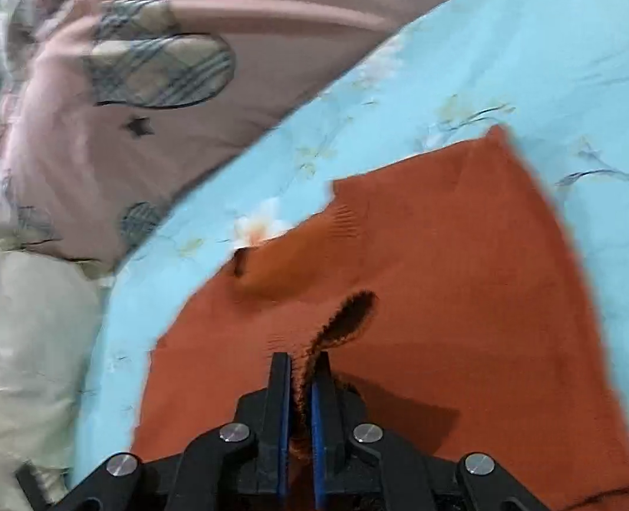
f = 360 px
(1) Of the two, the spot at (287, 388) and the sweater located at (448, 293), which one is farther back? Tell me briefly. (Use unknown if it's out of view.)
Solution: The sweater located at (448, 293) is the more distant one.
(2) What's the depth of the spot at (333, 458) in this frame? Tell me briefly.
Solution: Approximately 0.073 m.
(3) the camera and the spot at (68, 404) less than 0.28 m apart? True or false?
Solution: false
